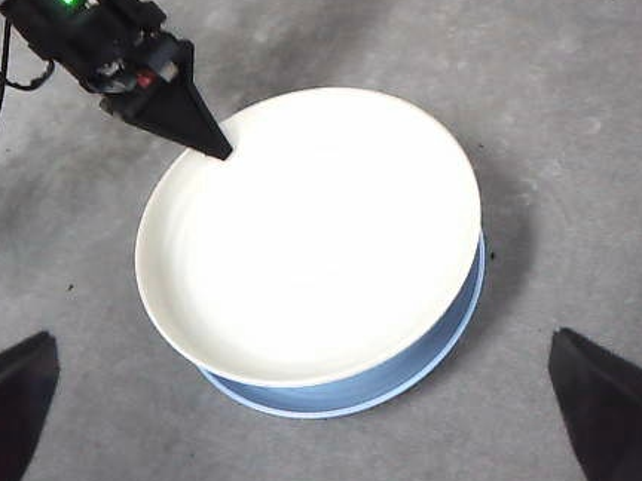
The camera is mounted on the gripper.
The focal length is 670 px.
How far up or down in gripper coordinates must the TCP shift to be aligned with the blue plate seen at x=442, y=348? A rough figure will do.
down: 5 inches
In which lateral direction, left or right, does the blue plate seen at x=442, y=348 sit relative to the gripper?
right
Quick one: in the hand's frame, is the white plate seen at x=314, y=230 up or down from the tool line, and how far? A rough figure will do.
down: 4 inches
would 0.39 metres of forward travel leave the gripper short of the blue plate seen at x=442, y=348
no
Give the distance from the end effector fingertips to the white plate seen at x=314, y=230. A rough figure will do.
approx. 11 inches
